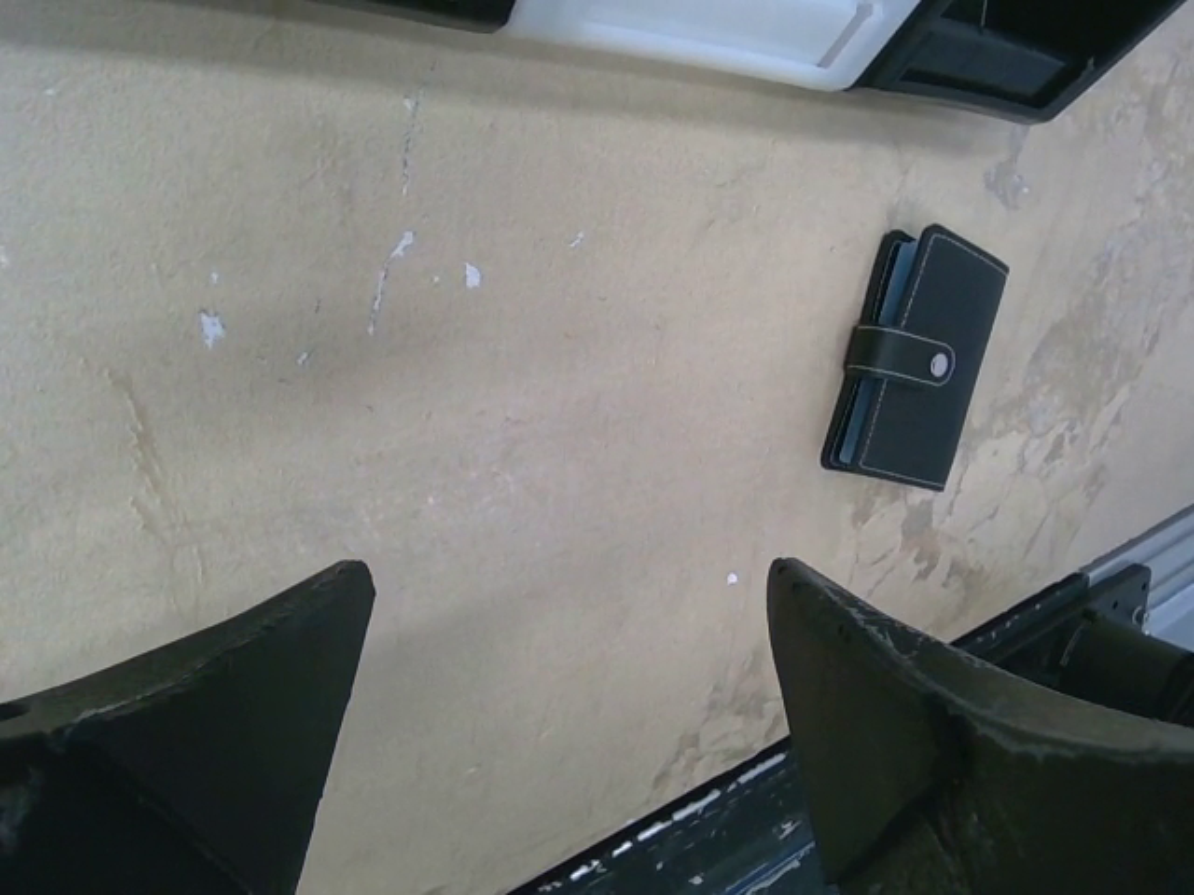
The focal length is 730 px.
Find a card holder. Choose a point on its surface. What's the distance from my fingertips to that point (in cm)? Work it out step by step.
Where the fingertips would meet: at (566, 576), depth ≈ 14.8 cm
Card holder: at (935, 289), depth ≈ 29.6 cm
Ahead = object depth − fingertip depth = 29.6 − 14.8 = 14.8 cm
Right of the fingertips ≈ 14.3 cm
Down from the fingertips ≈ -9.2 cm
Distance = √(ahead² + right² + down²) = √(14.8² + 14.3² + (-9.2)²) = 22.5 cm
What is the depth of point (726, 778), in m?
0.33
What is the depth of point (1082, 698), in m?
0.44
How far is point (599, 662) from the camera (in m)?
0.28
